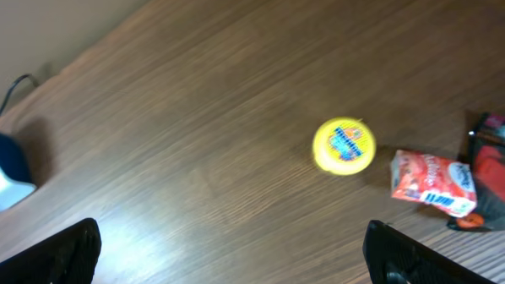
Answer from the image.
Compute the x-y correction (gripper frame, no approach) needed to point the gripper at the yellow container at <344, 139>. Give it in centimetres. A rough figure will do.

Go 12 centimetres right and 6 centimetres down.

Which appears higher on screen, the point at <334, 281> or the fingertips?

In the image, the fingertips appear higher than the point at <334, 281>.

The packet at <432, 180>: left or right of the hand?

The answer is right.

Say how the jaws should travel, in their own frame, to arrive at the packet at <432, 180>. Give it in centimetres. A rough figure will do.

It's 21 centimetres right, 9 centimetres down and 17 centimetres forward.

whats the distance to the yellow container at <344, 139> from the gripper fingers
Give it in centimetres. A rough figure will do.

My estimate: 24 centimetres.

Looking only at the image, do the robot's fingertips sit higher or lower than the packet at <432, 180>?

In the image, the robot's fingertips appear lower than the packet at <432, 180>.

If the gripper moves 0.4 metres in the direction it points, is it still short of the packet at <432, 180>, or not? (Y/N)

N

